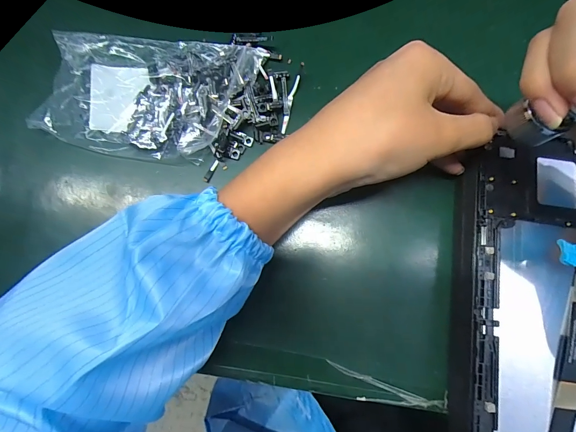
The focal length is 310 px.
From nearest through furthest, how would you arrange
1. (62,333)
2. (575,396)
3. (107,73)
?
(62,333)
(575,396)
(107,73)

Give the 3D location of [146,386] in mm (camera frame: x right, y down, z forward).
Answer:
(-64, 78, 139)

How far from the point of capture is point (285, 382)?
0.20 metres

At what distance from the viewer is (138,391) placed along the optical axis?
0.14 metres

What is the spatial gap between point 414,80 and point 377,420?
0.29m

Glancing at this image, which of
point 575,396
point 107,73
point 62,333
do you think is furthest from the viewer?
point 107,73

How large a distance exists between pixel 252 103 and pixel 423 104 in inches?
4.53

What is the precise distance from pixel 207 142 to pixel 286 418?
274 millimetres

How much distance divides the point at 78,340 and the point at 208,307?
0.05 meters

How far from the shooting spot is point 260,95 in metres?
0.22

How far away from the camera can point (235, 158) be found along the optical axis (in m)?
0.22

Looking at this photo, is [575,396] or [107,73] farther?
[107,73]

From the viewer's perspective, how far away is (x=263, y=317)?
206 millimetres

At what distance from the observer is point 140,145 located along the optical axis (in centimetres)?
20.9

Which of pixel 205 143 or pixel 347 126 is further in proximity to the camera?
pixel 205 143

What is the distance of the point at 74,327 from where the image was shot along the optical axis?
4.78 inches

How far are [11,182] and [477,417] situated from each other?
0.44m

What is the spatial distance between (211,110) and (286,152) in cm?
9.1

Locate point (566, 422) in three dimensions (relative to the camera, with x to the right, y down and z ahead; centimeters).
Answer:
(15.9, 11.8, 17.5)

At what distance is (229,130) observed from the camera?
21.6 centimetres

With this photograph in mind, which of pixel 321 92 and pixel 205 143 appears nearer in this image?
pixel 205 143

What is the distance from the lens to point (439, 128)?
0.522 feet

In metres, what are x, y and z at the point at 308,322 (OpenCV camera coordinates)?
(0.014, 0.072, 0.207)
